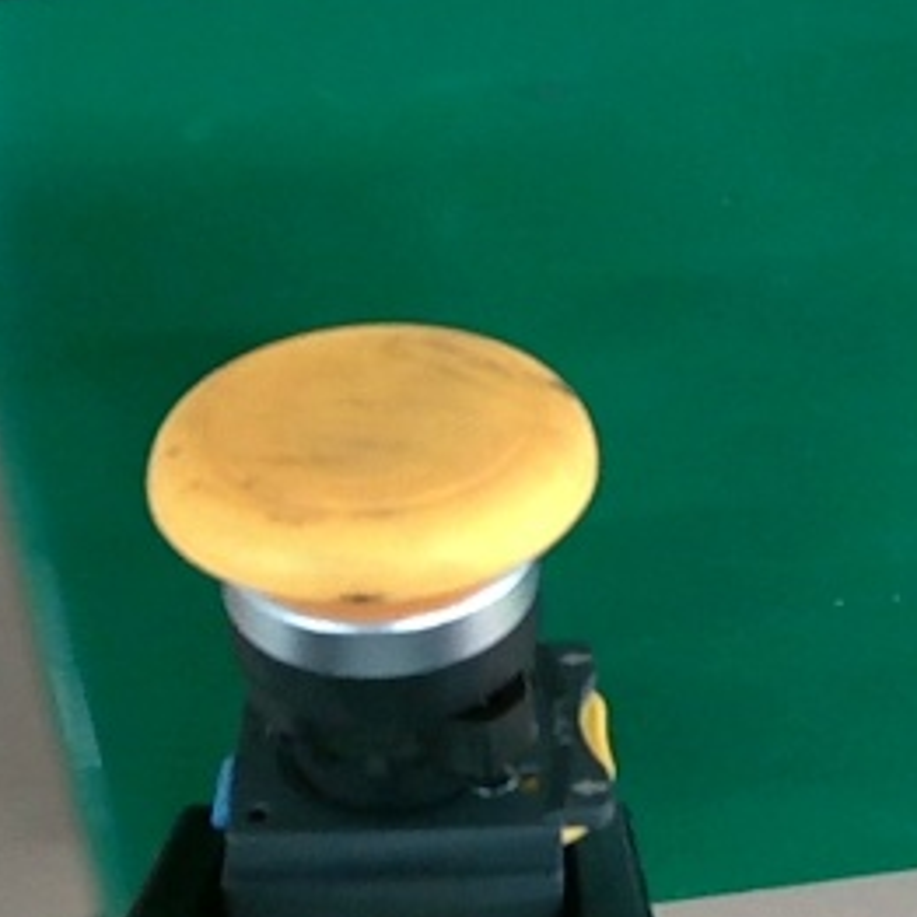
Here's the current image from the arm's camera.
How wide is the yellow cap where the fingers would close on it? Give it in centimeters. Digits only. 4.0
